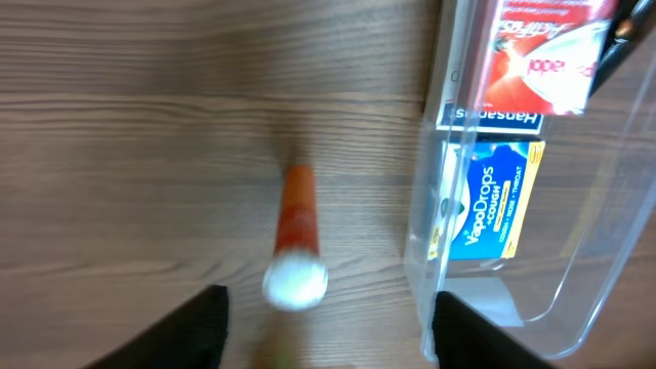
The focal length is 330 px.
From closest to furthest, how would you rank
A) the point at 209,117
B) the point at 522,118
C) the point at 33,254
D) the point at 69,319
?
the point at 522,118 < the point at 209,117 < the point at 33,254 < the point at 69,319

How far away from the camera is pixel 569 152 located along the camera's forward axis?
0.996 feet

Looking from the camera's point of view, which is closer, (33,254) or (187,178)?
(187,178)

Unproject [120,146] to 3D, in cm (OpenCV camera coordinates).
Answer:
(-17.5, -3.3, 27.7)

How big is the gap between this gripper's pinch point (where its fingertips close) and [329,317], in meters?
0.299

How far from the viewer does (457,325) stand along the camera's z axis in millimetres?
77

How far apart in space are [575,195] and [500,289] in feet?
0.412

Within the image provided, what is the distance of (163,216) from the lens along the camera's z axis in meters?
0.307

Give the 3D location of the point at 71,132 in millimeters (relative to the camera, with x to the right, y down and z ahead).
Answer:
(-212, -44, 270)

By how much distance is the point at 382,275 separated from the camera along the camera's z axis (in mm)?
351

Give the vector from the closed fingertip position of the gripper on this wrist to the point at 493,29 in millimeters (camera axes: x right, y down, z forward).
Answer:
(86, -115, 75)

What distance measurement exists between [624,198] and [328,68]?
320 millimetres

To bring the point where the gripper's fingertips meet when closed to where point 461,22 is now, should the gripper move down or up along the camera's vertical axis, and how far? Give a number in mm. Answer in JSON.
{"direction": "up", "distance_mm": 138}

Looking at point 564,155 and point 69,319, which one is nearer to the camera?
point 564,155

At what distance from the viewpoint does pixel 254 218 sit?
31.3cm

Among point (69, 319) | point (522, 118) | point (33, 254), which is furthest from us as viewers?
point (69, 319)

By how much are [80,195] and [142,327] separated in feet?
0.538

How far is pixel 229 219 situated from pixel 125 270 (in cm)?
12.2

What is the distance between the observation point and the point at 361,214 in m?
0.319

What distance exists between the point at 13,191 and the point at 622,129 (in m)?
0.544

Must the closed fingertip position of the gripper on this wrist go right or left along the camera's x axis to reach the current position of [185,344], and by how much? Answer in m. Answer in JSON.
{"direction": "left", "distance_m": 0.029}

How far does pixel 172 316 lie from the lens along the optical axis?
72 mm

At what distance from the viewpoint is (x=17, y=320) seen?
1.142 feet

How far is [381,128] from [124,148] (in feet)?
0.713

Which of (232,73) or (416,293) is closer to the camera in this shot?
(232,73)

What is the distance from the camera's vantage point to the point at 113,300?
0.345 meters

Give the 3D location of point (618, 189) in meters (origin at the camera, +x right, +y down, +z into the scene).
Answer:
(0.284, 0.003, 0.323)
